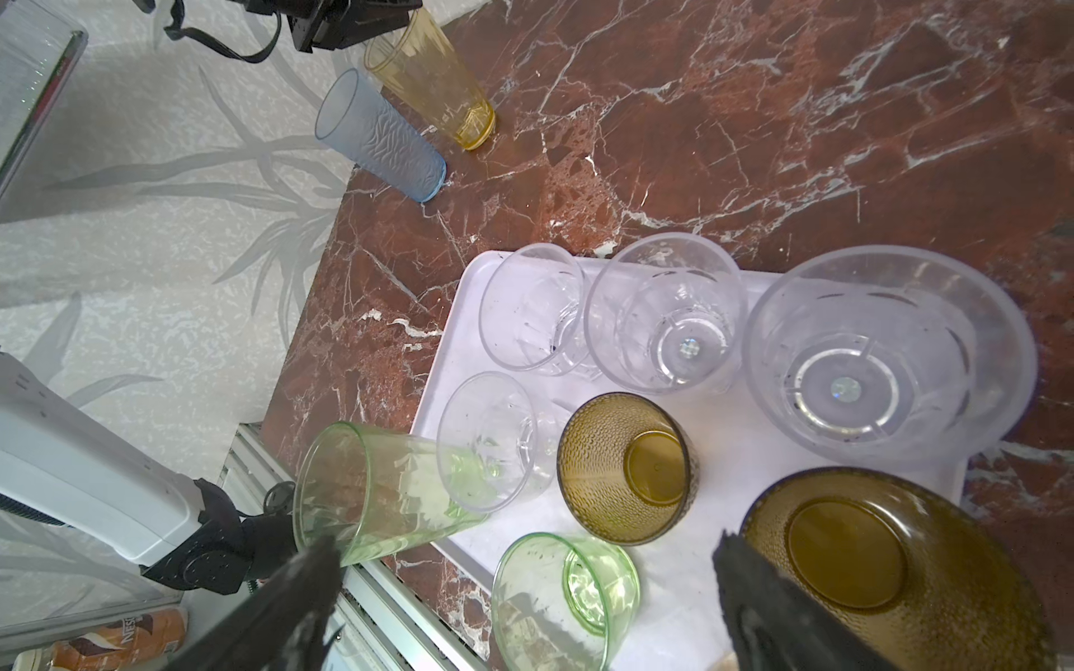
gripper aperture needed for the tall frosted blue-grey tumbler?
about 74 mm
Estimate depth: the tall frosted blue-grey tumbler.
about 417 mm
